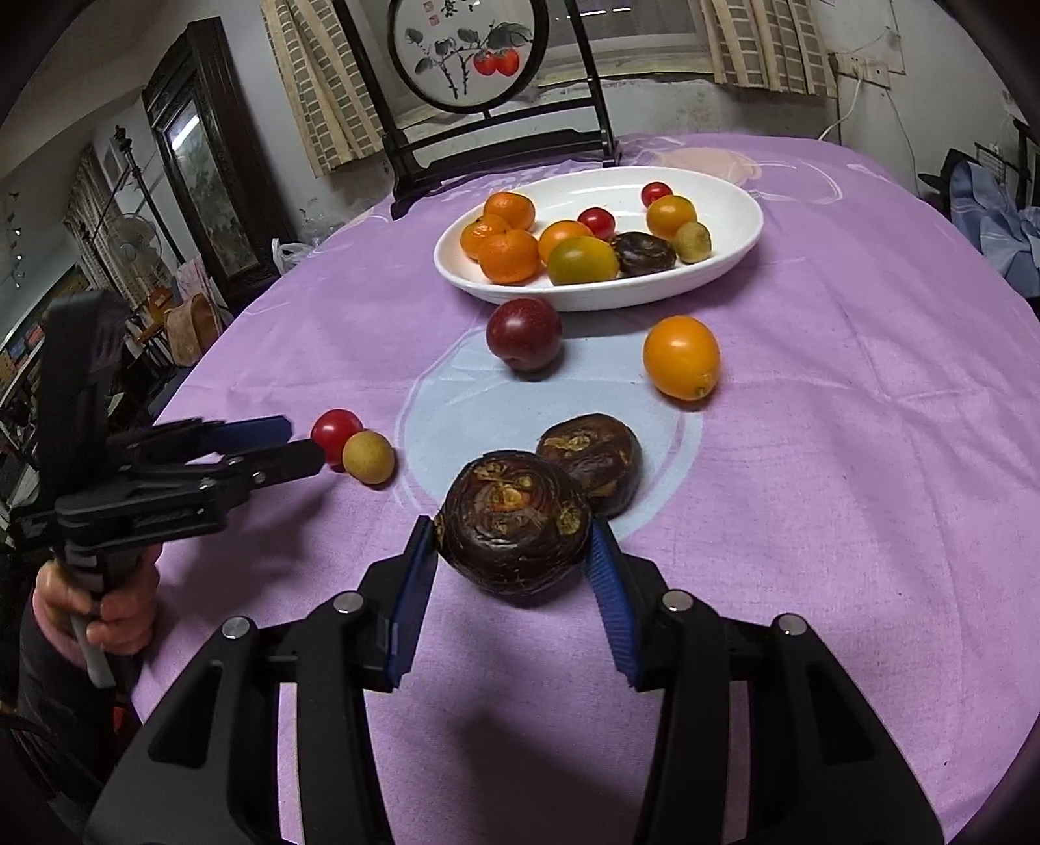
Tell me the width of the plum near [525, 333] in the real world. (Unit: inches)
roughly 1.5 in
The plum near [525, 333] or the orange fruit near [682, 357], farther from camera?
The plum, I'd say.
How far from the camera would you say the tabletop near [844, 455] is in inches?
It's 4.7 in away.
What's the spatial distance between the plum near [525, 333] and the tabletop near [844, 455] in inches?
Estimated: 6.1 in.
